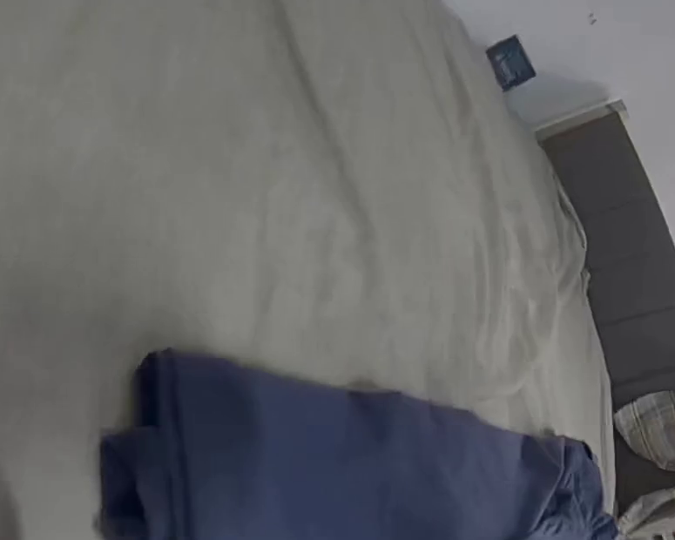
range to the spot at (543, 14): 113.1 centimetres
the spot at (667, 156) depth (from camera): 162.6 centimetres
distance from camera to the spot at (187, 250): 18.4 centimetres
